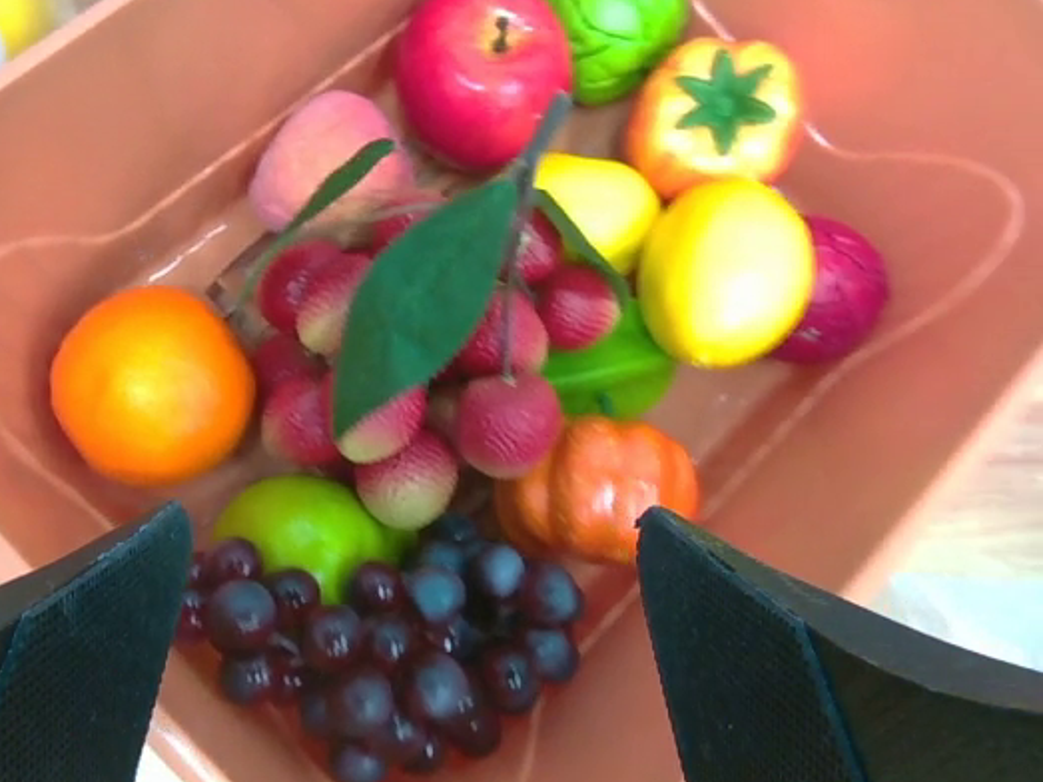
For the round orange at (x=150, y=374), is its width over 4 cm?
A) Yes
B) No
A
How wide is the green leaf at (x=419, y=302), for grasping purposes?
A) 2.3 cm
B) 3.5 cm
B
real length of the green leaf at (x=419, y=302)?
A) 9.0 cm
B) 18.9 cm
A
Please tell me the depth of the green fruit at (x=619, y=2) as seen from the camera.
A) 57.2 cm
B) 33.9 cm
B
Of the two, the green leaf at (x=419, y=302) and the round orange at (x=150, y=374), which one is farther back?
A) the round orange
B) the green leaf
A
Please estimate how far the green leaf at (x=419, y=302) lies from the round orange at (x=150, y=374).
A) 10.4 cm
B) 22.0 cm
A
